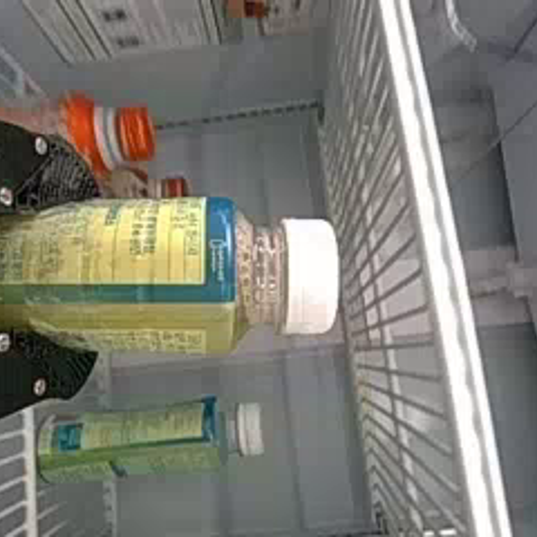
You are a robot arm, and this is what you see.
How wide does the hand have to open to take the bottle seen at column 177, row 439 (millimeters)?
Close to 50 millimeters.
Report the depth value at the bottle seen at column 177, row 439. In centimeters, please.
36.5 centimeters or so.
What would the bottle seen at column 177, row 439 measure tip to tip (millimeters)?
Approximately 171 millimeters.
